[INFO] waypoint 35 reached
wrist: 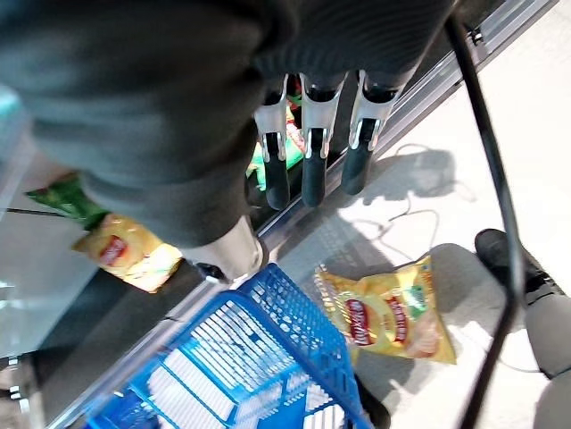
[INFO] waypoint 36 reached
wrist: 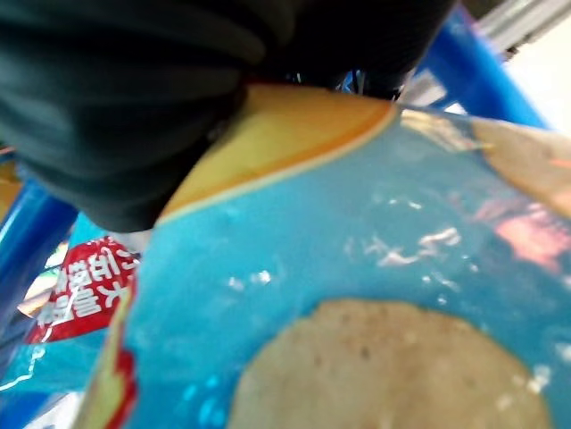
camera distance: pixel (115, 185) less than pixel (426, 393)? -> No
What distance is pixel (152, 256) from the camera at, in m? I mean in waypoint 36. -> 0.065 m
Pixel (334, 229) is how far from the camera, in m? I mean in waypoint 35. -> 0.697 m
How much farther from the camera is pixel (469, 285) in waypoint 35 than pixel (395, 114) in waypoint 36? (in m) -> 0.515 m
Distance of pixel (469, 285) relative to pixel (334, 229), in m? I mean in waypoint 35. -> 0.300 m
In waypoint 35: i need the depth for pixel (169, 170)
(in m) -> 0.068 m
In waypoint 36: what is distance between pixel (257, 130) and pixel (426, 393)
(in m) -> 0.057 m
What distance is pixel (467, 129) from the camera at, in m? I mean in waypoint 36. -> 0.063 m
